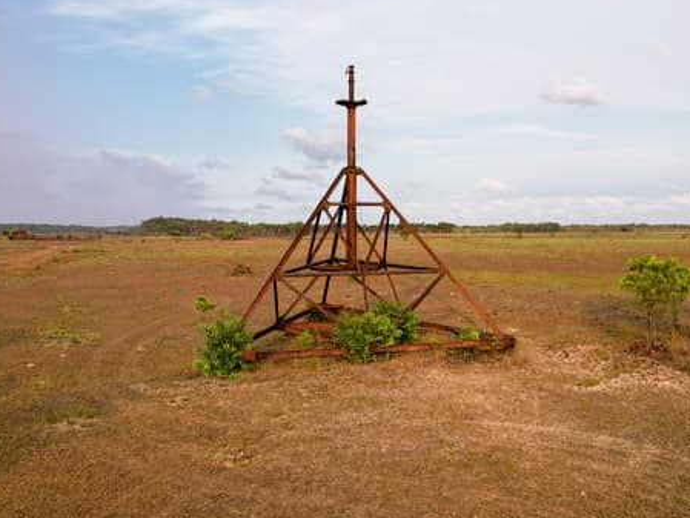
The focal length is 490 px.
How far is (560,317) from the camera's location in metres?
17.1

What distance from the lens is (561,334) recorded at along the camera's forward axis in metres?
14.6

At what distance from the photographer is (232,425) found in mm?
8575

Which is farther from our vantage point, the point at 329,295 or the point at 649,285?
the point at 329,295

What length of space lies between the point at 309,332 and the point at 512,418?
6213 mm

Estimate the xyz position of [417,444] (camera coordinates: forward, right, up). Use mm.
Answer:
(7677, 1107, -2842)

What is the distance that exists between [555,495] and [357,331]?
6.21 meters

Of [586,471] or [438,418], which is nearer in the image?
[586,471]

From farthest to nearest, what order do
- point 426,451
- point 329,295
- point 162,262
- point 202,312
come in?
point 162,262 > point 329,295 > point 202,312 > point 426,451

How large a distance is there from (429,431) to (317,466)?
2072 millimetres

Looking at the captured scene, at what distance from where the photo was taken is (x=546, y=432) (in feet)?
26.6

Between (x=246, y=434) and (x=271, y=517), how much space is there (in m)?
2.38

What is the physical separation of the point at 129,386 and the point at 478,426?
23.6 ft

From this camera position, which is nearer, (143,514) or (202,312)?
(143,514)

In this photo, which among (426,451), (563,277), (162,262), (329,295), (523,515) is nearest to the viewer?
(523,515)

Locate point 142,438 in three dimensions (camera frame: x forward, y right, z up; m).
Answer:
(8.10, -3.25, -2.88)

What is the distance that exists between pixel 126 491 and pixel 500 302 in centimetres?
1702

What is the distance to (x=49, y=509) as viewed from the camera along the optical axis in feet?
20.2

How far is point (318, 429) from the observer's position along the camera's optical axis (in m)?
8.31

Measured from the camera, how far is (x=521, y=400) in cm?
954

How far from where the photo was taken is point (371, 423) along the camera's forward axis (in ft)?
27.9

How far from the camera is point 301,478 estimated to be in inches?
267

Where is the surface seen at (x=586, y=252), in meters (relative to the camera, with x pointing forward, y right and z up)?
(45.62, 22.44, 0.57)
